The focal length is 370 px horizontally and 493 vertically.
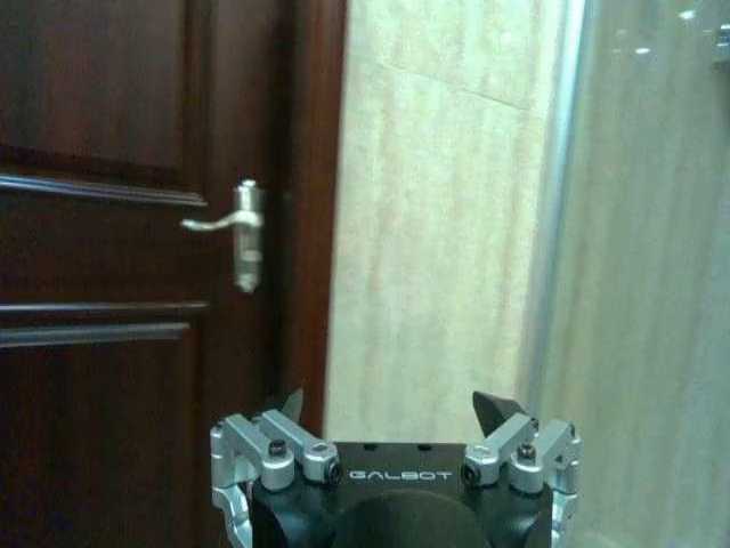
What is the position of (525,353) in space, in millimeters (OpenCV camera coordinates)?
(350, 125, 839)

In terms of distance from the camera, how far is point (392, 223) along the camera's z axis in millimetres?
675

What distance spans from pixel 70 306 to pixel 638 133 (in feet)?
3.428

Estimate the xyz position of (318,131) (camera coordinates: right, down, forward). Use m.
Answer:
(-0.079, -0.171, 0.575)

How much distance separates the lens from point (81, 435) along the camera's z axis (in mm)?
619

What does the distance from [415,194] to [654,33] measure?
53.3 centimetres

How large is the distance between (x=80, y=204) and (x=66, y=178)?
3.2 cm

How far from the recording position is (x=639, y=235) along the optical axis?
0.725 m

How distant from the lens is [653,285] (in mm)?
701

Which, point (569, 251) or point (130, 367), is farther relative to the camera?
point (569, 251)

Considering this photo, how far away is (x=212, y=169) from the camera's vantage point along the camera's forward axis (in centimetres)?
62.1

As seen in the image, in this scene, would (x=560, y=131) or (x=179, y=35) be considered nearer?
(x=179, y=35)

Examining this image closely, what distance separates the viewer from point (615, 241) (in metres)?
0.764

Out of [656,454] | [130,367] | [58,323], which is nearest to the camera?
[58,323]

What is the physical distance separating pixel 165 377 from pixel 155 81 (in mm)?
364

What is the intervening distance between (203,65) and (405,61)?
33.2 cm

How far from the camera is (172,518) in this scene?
0.695m

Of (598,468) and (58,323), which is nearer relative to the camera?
(58,323)

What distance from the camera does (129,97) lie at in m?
0.559

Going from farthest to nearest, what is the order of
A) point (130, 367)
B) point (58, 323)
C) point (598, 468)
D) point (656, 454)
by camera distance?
point (598, 468) → point (656, 454) → point (130, 367) → point (58, 323)

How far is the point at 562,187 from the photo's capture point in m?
0.810

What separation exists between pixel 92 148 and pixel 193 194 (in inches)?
5.57

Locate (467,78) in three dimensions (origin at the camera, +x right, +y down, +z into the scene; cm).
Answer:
(18.0, -28.0, 68.9)
